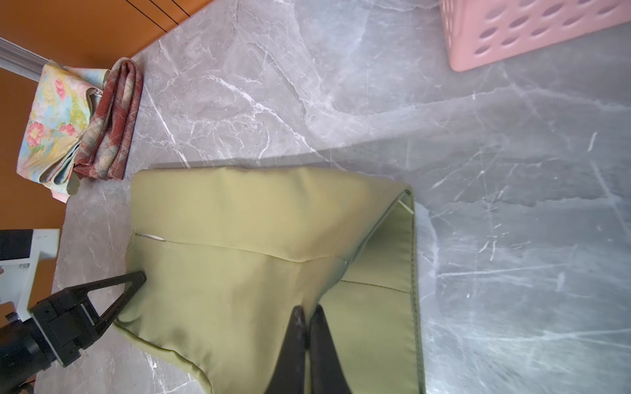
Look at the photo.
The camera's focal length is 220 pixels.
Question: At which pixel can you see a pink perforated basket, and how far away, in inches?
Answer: [512, 41], 6 in

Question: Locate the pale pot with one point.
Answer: can't see any pale pot

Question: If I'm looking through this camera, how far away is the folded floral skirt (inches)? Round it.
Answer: 17 in

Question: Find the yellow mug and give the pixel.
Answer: no yellow mug in view

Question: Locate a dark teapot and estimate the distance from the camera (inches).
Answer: dark teapot not found

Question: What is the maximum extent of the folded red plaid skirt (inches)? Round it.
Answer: 8 in

